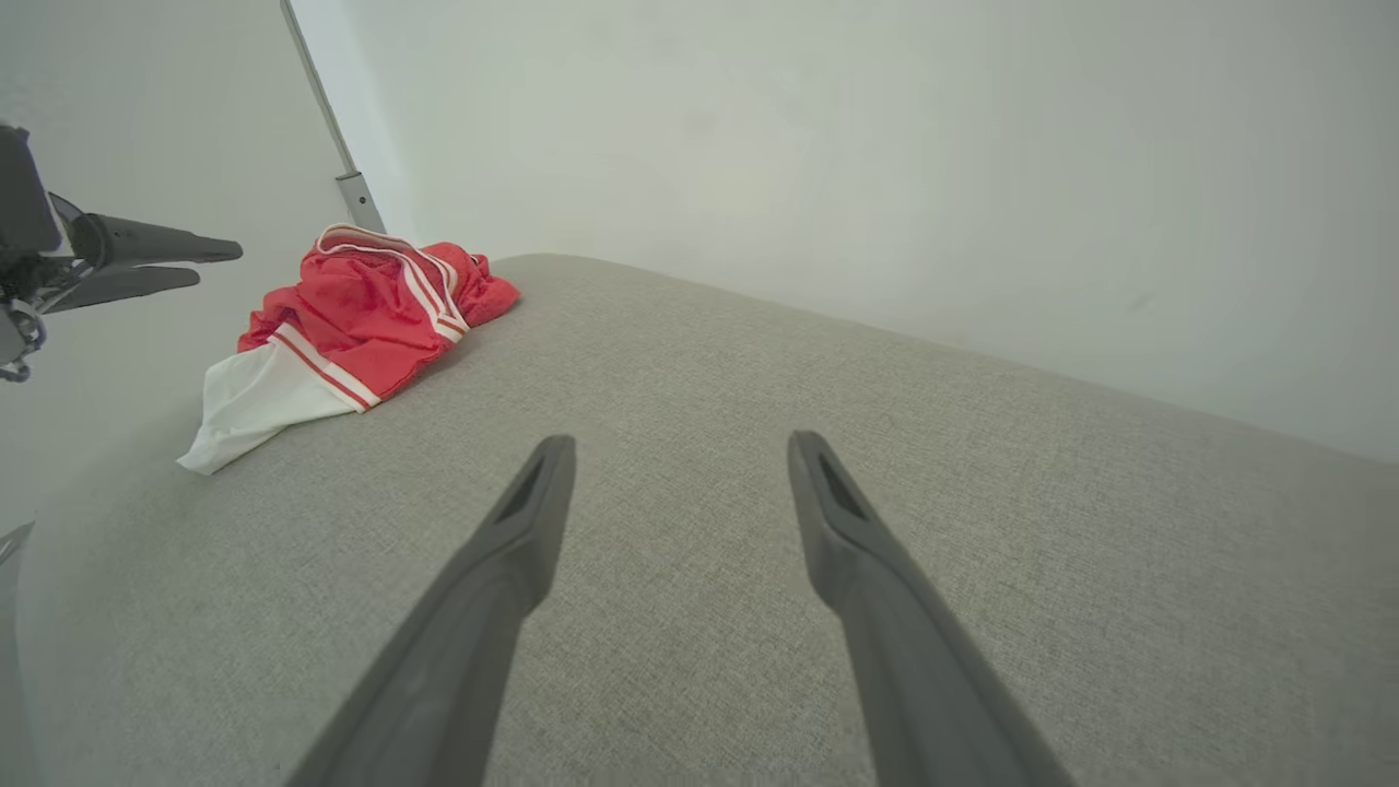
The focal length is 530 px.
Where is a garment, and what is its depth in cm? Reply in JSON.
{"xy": [352, 329], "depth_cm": 39.7}
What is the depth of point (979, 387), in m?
0.313
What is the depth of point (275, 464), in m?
0.321
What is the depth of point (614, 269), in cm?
53.4
